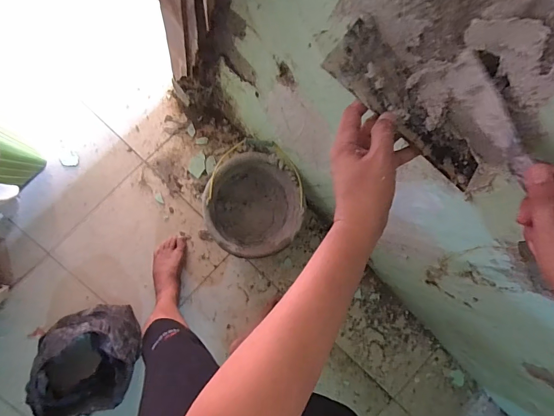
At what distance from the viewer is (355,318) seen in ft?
4.20

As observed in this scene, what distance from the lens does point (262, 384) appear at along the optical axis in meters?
0.29

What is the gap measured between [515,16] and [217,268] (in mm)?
1047

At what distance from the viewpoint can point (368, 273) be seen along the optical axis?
127.8cm

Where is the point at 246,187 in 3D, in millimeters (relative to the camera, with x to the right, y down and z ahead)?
(-100, -64, 1163)

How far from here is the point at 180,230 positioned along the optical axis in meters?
1.16

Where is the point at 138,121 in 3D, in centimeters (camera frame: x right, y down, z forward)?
(-44.5, -27.6, 115.2)

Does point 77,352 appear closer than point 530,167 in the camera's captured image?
No

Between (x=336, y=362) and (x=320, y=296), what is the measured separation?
1.07 metres

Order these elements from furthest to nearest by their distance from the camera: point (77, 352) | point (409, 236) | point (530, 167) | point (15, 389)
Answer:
point (15, 389), point (77, 352), point (409, 236), point (530, 167)

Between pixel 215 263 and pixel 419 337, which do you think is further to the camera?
pixel 419 337

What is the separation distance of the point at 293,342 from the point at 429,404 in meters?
1.33

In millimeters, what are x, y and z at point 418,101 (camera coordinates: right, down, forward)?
(156, -117, 399)

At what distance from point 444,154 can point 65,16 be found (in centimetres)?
134.6

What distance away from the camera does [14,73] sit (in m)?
1.08

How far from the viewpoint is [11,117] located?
1.07 m

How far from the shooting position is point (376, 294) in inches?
50.54

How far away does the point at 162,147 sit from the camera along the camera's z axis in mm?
1160

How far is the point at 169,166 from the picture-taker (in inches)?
45.77

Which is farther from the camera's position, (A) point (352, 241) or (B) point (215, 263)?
(B) point (215, 263)

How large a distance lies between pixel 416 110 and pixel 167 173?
0.92m

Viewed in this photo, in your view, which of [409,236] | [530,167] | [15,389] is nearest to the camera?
[530,167]

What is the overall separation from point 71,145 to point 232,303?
71.4 centimetres
